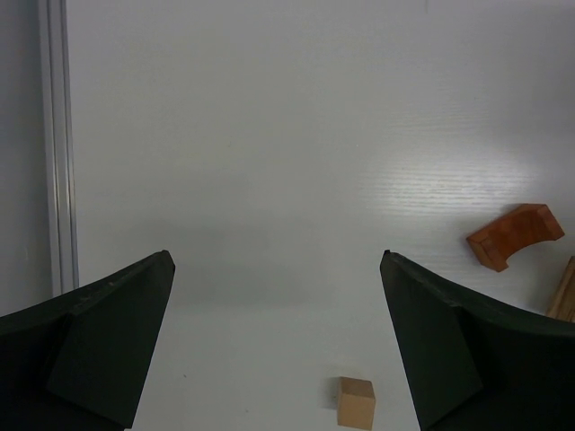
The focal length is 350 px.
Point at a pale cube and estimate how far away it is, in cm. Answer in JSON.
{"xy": [357, 400], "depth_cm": 29.8}
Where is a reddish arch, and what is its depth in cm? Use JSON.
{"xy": [514, 235], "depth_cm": 29.1}
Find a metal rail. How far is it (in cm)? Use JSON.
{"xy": [57, 145], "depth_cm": 34.1}
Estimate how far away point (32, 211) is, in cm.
35.0
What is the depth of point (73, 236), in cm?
34.7
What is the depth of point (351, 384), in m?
0.316
